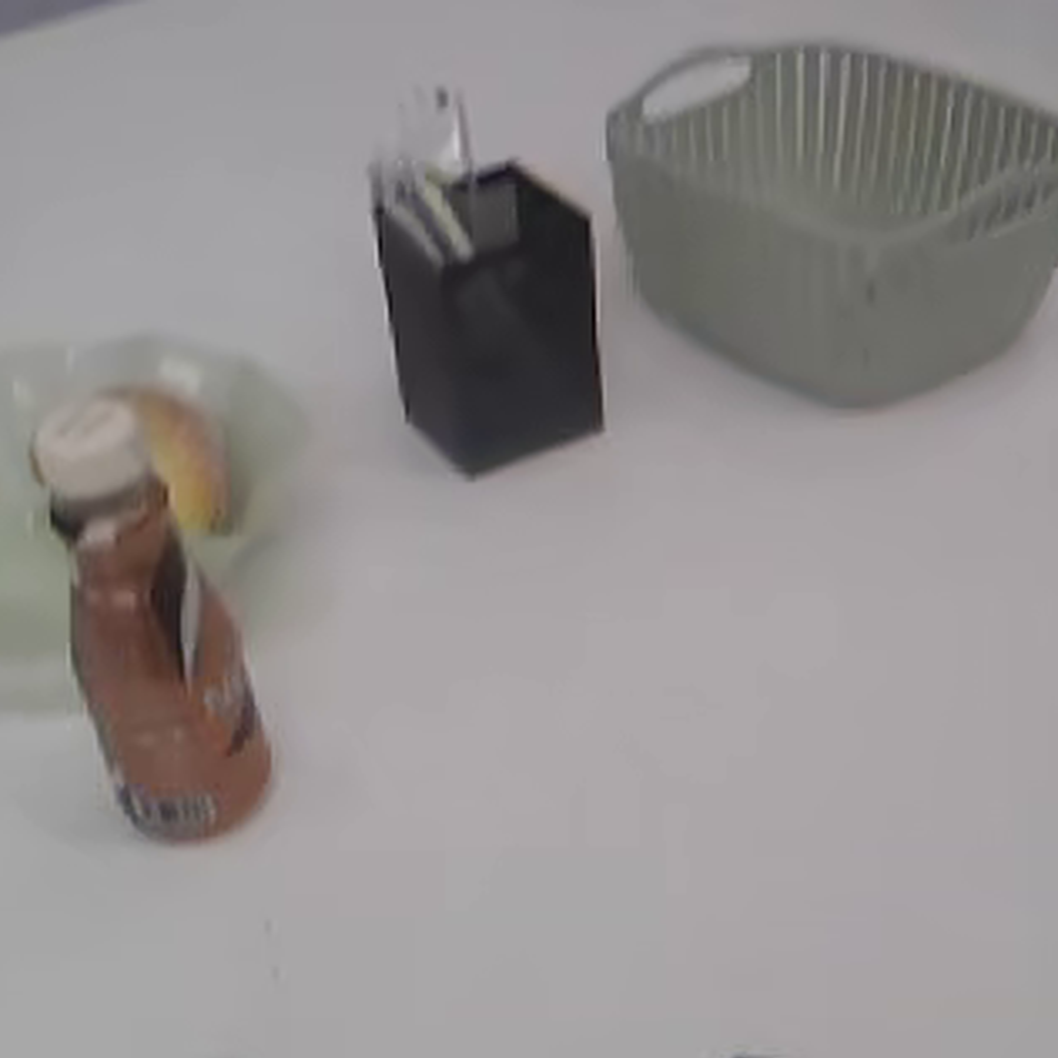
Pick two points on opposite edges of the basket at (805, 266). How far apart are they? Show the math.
True span ≈ 21.7 cm
Opposite edges: (607, 135), (1044, 294)
Apparent span = sqrt((1044 - 607)^2 + (294 - 135)^2) = 465 px
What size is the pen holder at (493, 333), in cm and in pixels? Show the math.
True span ≈ 12.2 cm
Opposite edges: (475, 180), (518, 458)
Apparent span = sqrt((518 - 475)^2 + (458 - 180)^2) = 281 px
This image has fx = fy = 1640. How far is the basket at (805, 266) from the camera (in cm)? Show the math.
Depth = focal length * true span / apparent span = 1640 * 21.7 / 465 = 76.5 cm
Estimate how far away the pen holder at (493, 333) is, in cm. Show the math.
Depth = focal length * true span / apparent span = 1640 * 12.2 / 281 = 71.2 cm
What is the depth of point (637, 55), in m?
1.071
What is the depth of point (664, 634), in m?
0.644
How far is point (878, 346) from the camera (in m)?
0.718
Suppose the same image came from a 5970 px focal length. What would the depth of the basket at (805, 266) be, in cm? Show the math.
Depth = focal length * true span / apparent span = 5970 * 21.7 / 465 = 278.6 cm
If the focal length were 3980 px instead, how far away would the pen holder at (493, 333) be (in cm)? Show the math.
Depth = focal length * true span / apparent span = 3980 * 12.2 / 281 = 172.8 cm
